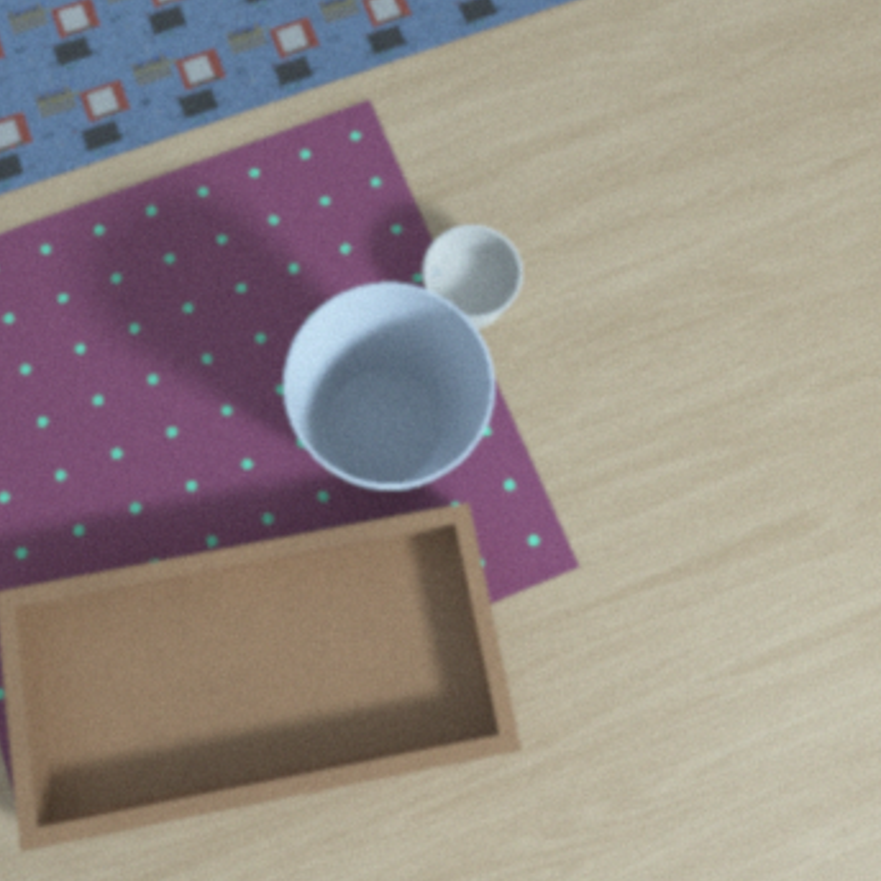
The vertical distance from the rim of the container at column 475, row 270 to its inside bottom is 0.024 m.
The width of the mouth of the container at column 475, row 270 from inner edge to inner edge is 0.050 m.
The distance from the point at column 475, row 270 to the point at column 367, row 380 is 0.089 m.
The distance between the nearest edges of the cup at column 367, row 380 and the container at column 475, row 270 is 0.030 m.
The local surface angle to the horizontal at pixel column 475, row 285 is 0°.
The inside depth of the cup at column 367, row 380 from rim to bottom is 0.099 m.
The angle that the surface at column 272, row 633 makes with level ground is 0°.
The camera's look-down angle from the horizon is 79°.
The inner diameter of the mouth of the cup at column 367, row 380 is 0.090 m.
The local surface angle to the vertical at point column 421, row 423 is 90°.
